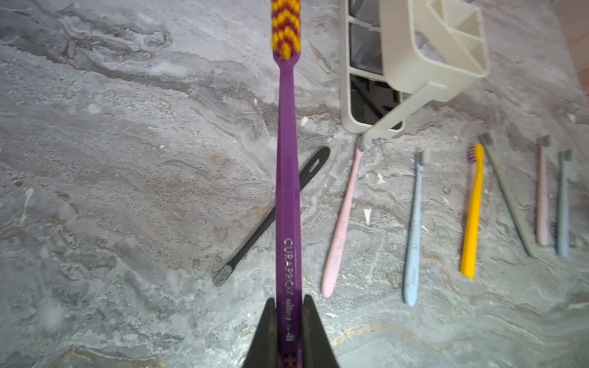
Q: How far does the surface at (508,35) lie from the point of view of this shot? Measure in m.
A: 0.397m
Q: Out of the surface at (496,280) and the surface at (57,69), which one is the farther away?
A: The surface at (496,280)
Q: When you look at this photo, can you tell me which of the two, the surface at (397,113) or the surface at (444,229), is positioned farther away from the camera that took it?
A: The surface at (444,229)
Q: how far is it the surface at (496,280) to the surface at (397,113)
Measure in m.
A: 0.256m
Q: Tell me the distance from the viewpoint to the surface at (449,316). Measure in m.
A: 0.247m
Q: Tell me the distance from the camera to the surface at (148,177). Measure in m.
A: 0.201m
